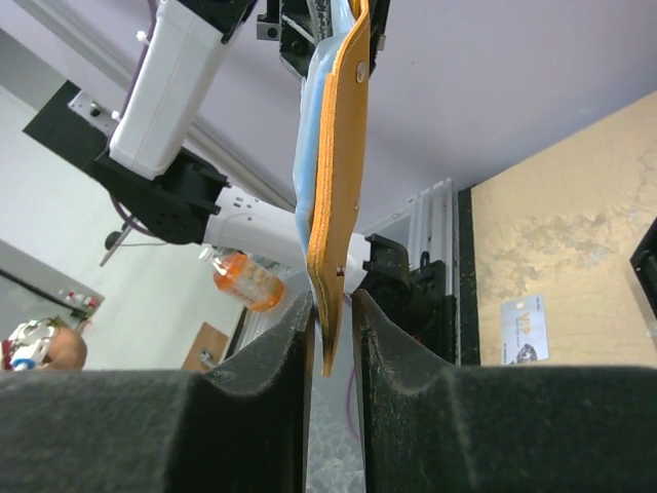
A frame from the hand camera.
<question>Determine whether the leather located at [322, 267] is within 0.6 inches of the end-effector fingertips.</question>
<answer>No</answer>
